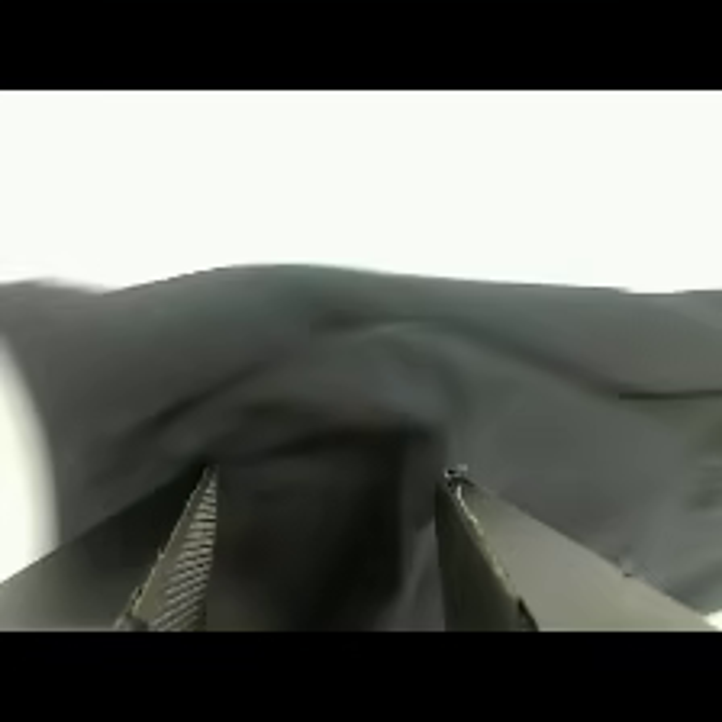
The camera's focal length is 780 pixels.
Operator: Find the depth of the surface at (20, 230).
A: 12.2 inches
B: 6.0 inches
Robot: B: 6.0 inches
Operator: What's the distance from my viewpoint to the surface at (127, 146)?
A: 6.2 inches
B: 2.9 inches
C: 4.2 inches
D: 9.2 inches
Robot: A: 6.2 inches
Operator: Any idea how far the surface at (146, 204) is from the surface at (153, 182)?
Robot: 0.2 inches
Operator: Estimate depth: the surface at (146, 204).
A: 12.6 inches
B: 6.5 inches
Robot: B: 6.5 inches
